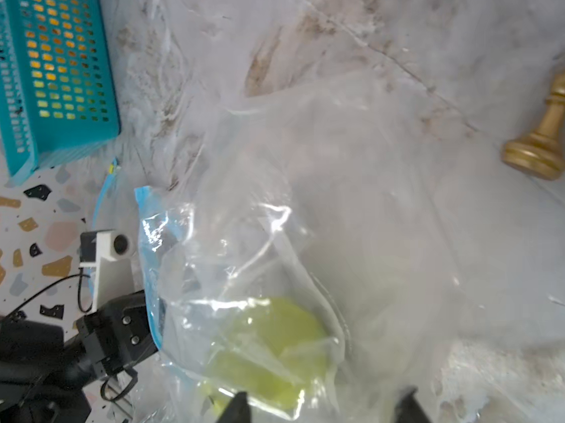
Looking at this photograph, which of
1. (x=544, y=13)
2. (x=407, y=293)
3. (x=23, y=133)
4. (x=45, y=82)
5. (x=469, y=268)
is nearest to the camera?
(x=544, y=13)

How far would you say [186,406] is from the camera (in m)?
0.475

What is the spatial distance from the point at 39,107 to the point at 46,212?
1.370 ft

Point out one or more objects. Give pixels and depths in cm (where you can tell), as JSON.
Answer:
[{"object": "pear", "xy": [269, 346]}, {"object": "gold chess pawn", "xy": [546, 126], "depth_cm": 12.4}]

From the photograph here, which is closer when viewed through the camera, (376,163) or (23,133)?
(376,163)

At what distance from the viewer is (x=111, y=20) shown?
47.9 cm

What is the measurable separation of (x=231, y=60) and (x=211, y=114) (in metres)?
0.054

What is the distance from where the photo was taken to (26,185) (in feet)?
2.479

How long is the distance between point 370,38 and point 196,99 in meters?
0.204

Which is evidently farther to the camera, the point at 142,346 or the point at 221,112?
the point at 142,346

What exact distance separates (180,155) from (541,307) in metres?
0.349

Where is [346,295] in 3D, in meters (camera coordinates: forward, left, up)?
(0.228, -0.045, -0.054)

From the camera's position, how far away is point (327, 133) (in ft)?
0.736

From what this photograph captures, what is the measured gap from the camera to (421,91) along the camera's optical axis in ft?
0.562

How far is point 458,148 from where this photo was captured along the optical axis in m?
0.160

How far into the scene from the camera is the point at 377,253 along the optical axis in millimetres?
205

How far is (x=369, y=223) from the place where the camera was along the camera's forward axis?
0.207 metres

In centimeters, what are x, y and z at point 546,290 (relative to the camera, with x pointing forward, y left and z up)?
(13.8, -11.9, -3.3)
